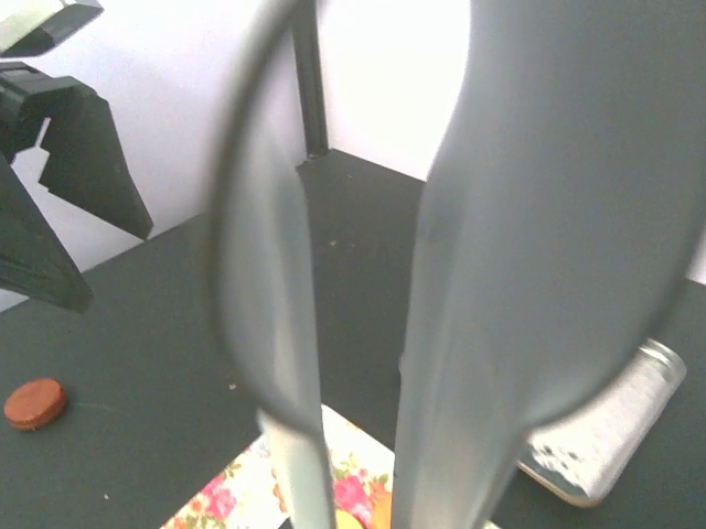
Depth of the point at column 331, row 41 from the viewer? About 721 mm
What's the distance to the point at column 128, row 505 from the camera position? About 345 mm
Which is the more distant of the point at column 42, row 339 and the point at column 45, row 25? The point at column 42, row 339
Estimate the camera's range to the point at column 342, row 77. About 745 mm
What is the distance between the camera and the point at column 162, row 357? About 457 mm
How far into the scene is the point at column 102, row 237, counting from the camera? About 629 mm
